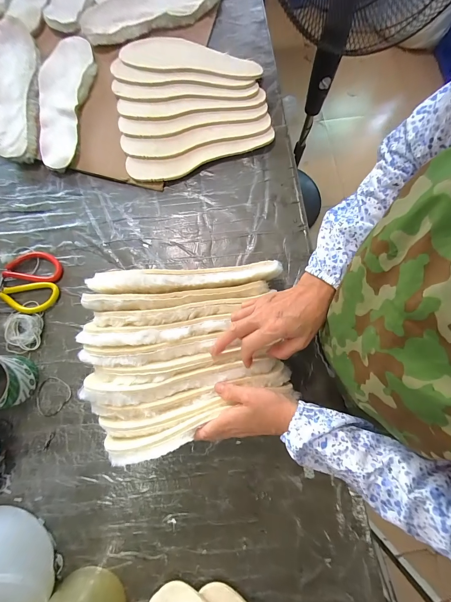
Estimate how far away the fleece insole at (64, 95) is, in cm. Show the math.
Edges: (80, 36), (46, 166)
True size ≈ 25.0 cm
Apparent size = sqrt((80 - 46)^2 + (166 - 36)^2) = 134 px
Focal length ≈ 270 px
Depth = focal length * true size / apparent size = 270 * 25.0 / 134 = 50.4 cm
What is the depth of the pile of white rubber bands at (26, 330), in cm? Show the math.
Edges: (18, 312), (18, 354)
True size ≈ 7.0 cm
Apparent size = 354 - 312 = 42 px
Depth = focal length * true size / apparent size = 270 * 7.0 / 42 = 45.0 cm
